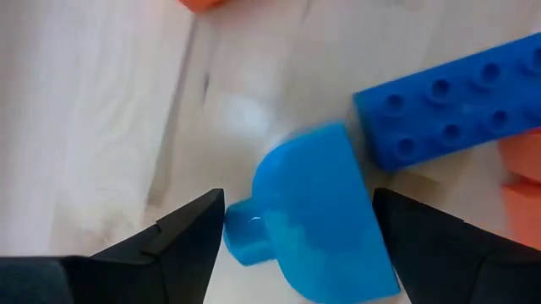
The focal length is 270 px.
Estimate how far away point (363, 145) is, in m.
0.12
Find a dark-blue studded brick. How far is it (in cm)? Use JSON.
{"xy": [451, 106], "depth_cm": 9.6}
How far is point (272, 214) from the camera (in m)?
0.09
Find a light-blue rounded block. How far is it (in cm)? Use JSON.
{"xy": [317, 224], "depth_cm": 8.7}
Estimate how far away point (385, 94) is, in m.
0.10
